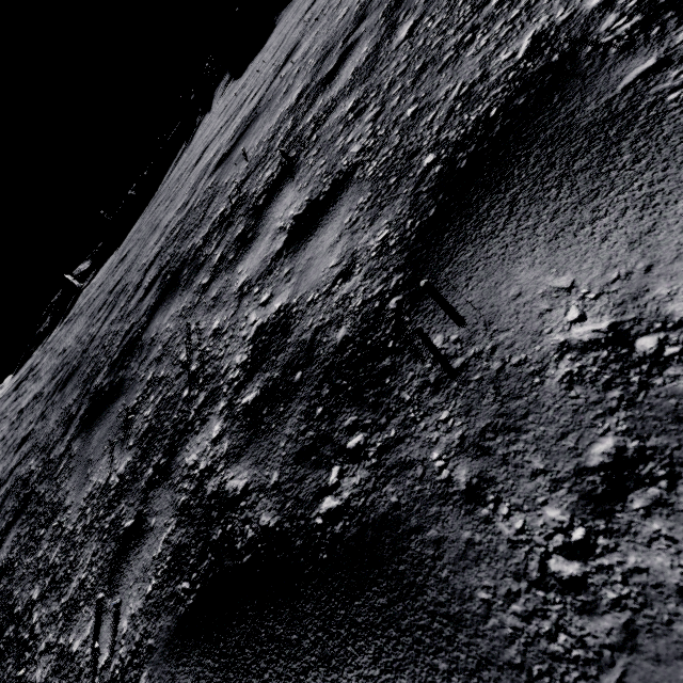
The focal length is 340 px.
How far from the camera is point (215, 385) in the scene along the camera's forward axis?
2139 millimetres

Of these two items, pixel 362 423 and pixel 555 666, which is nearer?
pixel 555 666

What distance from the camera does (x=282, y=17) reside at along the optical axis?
14.0m

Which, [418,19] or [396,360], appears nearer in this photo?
[396,360]

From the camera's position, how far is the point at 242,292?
8.09 feet

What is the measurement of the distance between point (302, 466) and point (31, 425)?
10.5 metres

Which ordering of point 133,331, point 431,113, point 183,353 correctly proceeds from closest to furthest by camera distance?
point 431,113 → point 183,353 → point 133,331

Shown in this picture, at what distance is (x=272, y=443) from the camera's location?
1.47m

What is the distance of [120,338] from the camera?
5184 millimetres

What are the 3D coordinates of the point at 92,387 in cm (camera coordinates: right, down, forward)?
(-372, 69, 510)

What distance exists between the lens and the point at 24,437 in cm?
833

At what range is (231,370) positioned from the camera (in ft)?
6.77

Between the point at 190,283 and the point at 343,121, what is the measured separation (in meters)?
2.26

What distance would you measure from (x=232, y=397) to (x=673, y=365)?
179 cm

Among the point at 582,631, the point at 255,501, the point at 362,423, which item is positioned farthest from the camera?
the point at 255,501

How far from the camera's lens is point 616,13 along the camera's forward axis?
1117 millimetres

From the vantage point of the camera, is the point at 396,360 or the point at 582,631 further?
the point at 396,360

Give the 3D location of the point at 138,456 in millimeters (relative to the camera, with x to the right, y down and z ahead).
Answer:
(-1549, 874, 2602)

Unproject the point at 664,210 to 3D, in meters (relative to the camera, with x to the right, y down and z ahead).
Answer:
(0.74, -0.30, 0.78)

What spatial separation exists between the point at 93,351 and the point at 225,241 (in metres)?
4.90

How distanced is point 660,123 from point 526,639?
1235 mm

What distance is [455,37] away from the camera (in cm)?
181

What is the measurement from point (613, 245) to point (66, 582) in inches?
151
